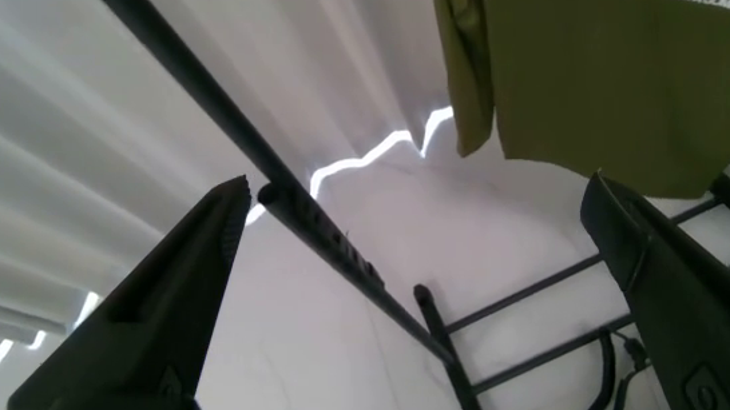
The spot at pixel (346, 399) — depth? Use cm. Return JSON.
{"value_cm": 102.7}

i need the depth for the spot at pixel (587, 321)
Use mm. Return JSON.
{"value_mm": 931}

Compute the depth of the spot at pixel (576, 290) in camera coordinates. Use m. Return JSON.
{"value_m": 0.971}

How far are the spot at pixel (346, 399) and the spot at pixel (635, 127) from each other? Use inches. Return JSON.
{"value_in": 33.5}

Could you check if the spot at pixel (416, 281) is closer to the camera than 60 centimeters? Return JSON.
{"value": false}

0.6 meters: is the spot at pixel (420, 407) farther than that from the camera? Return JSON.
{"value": true}

